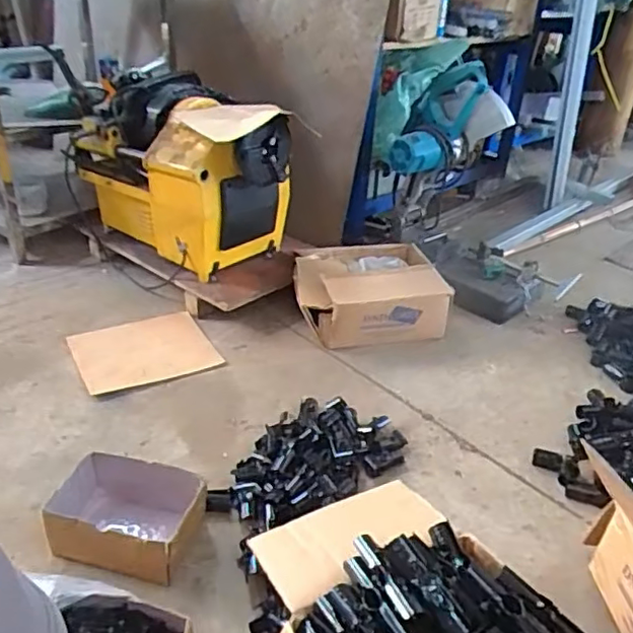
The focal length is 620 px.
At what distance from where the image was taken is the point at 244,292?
1.60 metres

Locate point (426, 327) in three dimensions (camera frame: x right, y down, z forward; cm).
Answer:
(27.1, 2.6, 151.6)

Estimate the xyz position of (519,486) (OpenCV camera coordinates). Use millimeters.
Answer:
(381, 318, 1155)

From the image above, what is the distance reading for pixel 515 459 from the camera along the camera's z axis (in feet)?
3.97

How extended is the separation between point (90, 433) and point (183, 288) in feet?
1.70

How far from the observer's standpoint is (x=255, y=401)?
1.31m

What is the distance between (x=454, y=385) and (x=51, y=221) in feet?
4.30

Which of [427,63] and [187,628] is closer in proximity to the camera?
[187,628]

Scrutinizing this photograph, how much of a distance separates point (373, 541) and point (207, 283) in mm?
950

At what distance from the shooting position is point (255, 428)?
4.054ft

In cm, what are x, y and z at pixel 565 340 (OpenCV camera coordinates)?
(65.0, 6.2, 160.8)

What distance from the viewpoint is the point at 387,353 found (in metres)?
1.49

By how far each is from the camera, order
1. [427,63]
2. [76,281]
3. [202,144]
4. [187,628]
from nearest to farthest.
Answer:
[187,628]
[202,144]
[76,281]
[427,63]

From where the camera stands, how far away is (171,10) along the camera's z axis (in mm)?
2121

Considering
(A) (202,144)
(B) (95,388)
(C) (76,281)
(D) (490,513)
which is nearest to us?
(D) (490,513)

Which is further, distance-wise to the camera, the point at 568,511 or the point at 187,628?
the point at 568,511

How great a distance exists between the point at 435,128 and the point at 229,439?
40.26 inches

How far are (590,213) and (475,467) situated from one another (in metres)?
1.58

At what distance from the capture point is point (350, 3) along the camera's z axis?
1.59 m

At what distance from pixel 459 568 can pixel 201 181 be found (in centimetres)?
101.5

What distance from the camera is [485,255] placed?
176.1cm

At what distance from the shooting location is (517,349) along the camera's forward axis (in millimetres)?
1551

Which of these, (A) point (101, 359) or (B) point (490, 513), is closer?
(B) point (490, 513)
